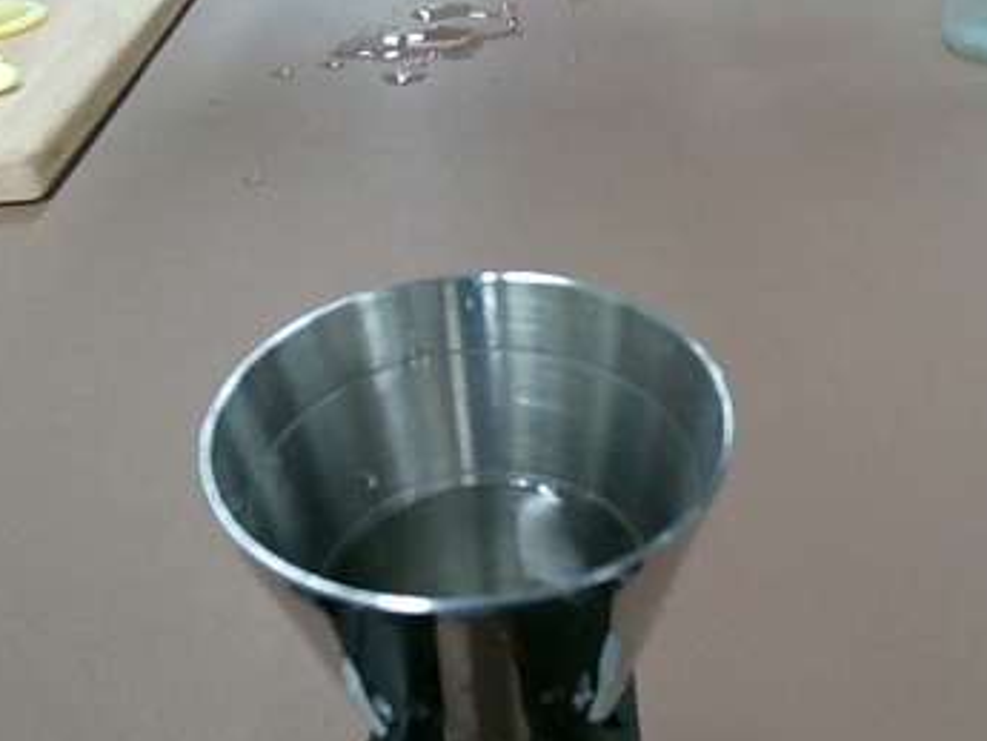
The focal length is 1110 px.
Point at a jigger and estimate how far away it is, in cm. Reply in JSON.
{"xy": [470, 464], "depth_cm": 13.2}
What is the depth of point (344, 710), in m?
0.225
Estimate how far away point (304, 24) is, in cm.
62.3
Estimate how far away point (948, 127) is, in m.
0.489
